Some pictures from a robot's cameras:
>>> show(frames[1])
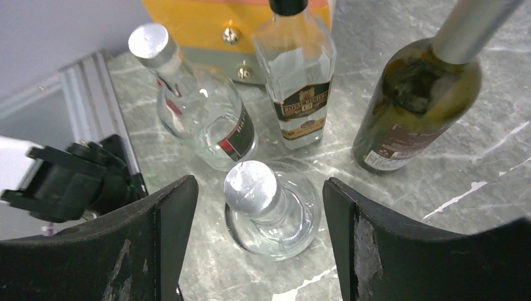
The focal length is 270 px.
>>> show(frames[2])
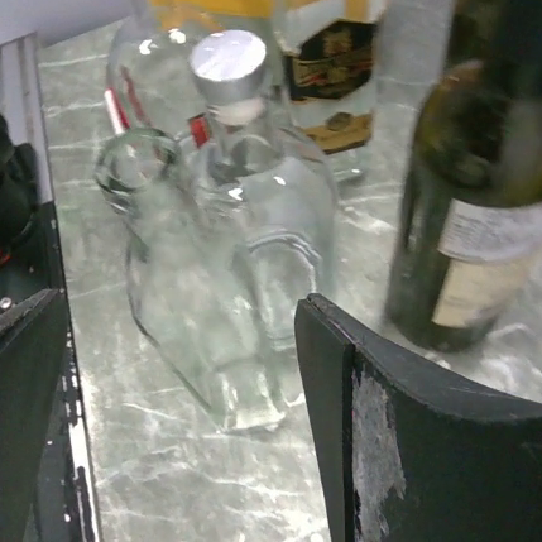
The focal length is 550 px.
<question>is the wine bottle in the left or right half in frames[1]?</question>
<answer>Right.</answer>
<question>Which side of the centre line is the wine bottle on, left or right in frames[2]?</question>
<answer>Right.</answer>
